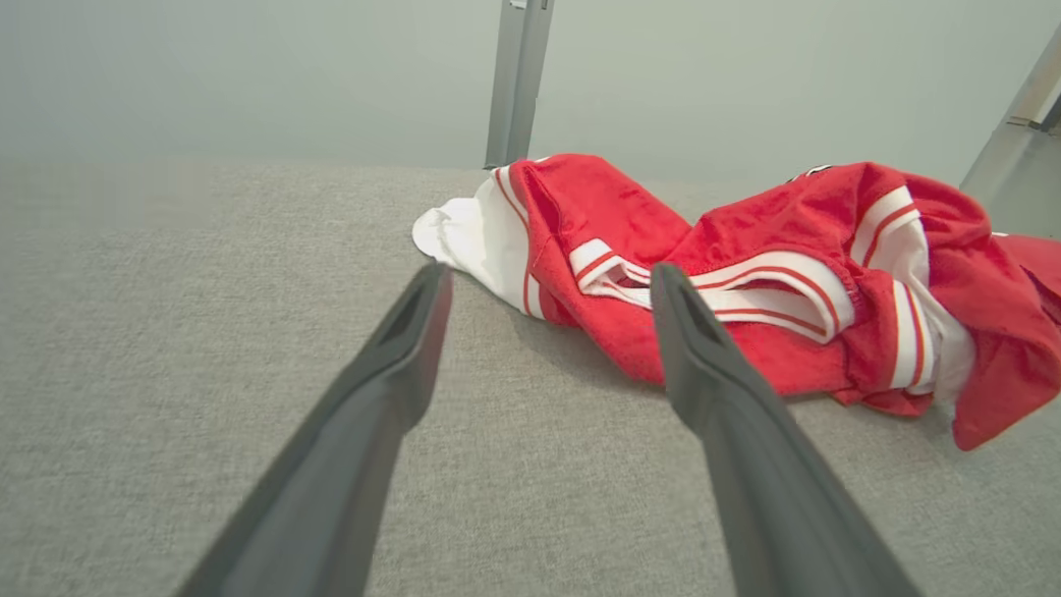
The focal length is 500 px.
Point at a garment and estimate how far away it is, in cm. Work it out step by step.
Pixel: (873, 301)
Edges: (444, 205), (1060, 336)
Size in the image = sqrt((1060 - 444)**2 + (336 - 205)**2) = 630 px
Real size ~ 31.6 cm
Depth = focal length * real size / size in the image = 500 * 31.6 / 630 = 25.1 cm
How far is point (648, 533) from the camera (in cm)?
18.7
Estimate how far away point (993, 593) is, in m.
0.196
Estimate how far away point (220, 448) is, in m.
0.184
